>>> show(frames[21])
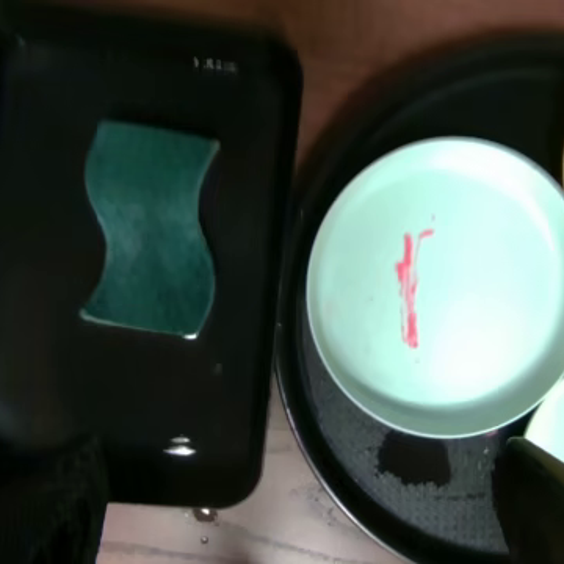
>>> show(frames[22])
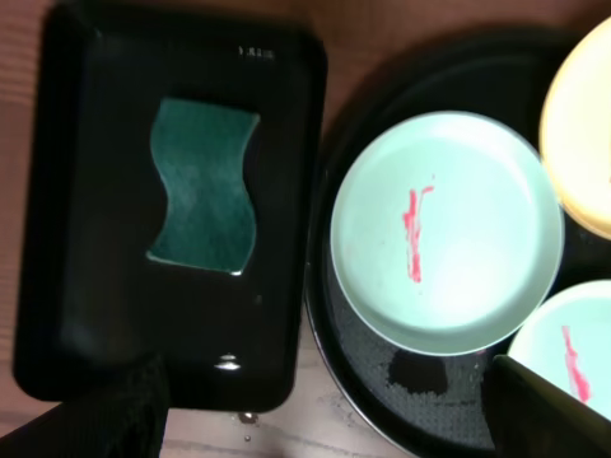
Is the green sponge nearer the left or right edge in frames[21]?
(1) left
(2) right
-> 1
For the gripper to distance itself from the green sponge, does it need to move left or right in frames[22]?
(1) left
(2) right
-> 2
